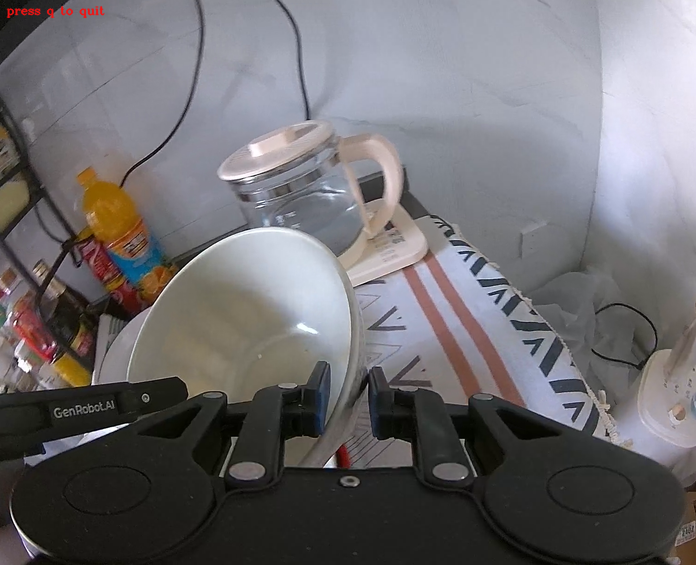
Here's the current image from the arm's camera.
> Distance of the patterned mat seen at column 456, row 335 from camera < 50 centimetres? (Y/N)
Y
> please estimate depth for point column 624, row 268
Roughly 74.8 centimetres.
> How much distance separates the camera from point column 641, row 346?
Approximately 71.2 centimetres.
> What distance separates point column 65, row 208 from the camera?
About 46.2 centimetres.
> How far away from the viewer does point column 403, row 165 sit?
Looks like 61.1 centimetres.
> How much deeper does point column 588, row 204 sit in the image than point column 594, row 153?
Something like 10.7 centimetres.
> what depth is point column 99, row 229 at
The camera is 43.5 centimetres from point column 99, row 229.
